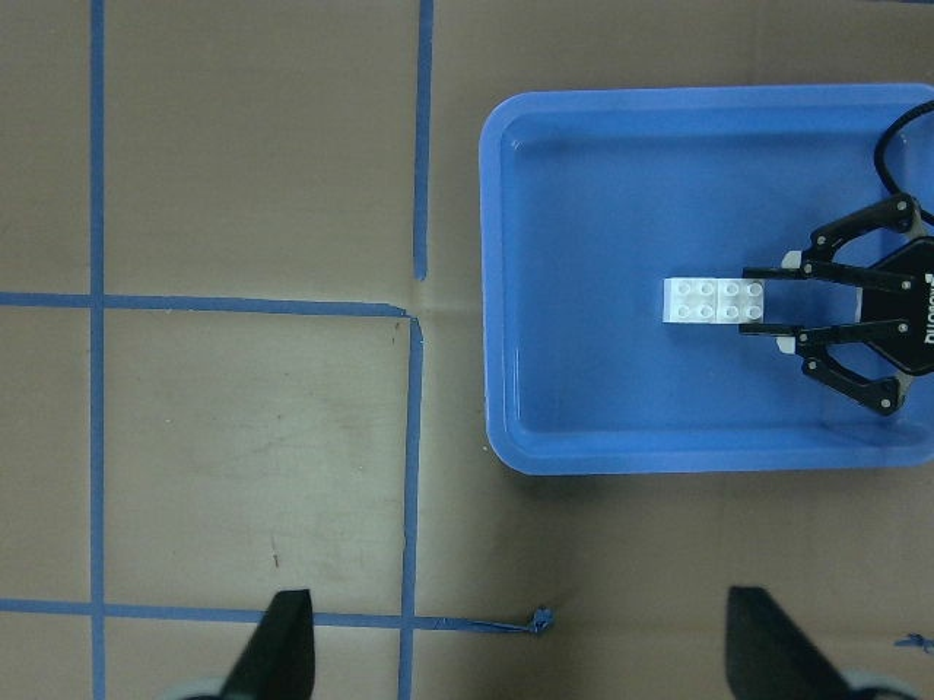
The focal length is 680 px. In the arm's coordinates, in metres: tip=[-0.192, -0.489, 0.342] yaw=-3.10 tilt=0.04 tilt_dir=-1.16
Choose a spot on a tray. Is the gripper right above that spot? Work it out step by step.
Tray: pixel (618, 190)
Spot straight below the gripper: (495, 404)
Gap right in the picture ~ 0.090 m
Gap up in the picture ~ 0.152 m
Picture right, in the arm's axes = (cos(yaw), sin(yaw)) = (cos(-3.10), sin(-3.10)) = (-0.999, -0.042)
Picture up, in the arm's axes = (-sin(yaw), cos(yaw)) = (0.042, -0.999)
Move = gap right * picture right + gap up * picture up = 0.090 * (-0.999, -0.042) + 0.152 * (0.042, -0.999) = (-0.084, -0.156) m
New position = tip + move = (-0.192, -0.489) + (-0.084, -0.156) = (-0.276, -0.645) m
Length of the move = sqrt((-0.084)**2 + (-0.156)**2) = 0.177 m
Lined up (within 0.02 m)? 0.177 >= 0.02, so no
